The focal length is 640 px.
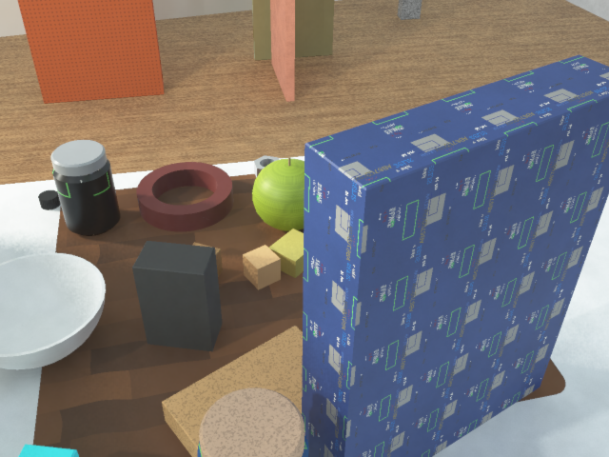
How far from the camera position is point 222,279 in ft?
2.177

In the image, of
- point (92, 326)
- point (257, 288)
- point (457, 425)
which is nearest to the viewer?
point (457, 425)

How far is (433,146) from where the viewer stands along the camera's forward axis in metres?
0.323

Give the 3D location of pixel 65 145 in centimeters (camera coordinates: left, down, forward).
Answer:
(25.7, -8.9, 69.1)

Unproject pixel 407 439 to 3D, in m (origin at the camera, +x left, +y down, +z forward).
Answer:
(-0.073, 0.150, 0.459)

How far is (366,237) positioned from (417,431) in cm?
21.3

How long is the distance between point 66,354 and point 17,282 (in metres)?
0.111

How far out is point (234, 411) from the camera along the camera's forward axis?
37.8 centimetres

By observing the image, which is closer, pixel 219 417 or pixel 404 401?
pixel 219 417

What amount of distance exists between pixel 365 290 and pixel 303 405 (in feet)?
0.498

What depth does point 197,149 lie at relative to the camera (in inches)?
103.59

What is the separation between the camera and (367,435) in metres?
0.420

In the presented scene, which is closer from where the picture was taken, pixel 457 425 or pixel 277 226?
pixel 457 425

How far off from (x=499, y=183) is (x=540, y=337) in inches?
7.80

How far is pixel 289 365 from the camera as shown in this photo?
54.0 cm

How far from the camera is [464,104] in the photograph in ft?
1.180

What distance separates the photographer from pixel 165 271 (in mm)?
532

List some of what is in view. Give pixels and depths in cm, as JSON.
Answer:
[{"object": "bowl", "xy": [29, 310], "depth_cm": 61.6}, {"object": "block", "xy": [262, 267], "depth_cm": 63.7}, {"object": "cap", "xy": [49, 200], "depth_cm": 75.0}]
